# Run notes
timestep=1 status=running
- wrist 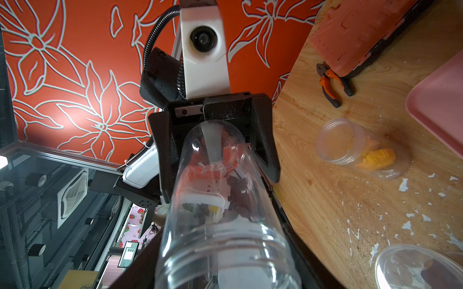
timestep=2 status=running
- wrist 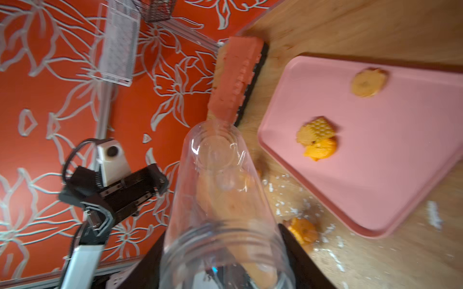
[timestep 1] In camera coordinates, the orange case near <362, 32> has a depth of 316 millimetres.
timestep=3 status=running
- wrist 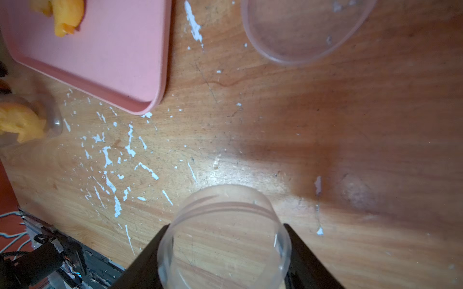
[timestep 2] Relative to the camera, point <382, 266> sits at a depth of 222 millimetres.
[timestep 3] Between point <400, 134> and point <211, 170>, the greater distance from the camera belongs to point <211, 170>.
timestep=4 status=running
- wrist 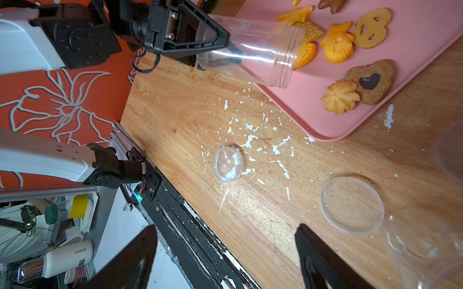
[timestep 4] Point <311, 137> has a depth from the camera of 238 millimetres.
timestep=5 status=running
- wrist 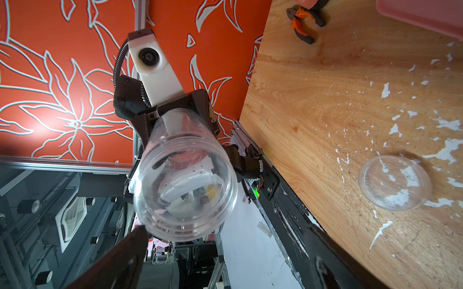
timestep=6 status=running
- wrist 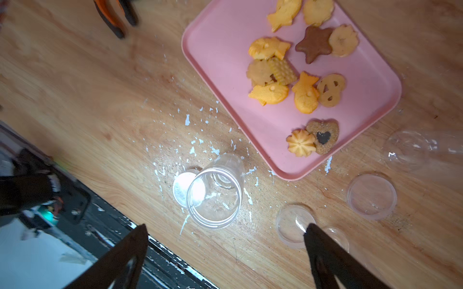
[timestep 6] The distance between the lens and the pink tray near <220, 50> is 285 millimetres.
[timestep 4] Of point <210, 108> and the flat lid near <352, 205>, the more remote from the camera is point <210, 108>.
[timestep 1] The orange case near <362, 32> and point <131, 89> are 698 millimetres apart.
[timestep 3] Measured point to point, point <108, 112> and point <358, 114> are 237 millimetres apart.
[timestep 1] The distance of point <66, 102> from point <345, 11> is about 914 millimetres.
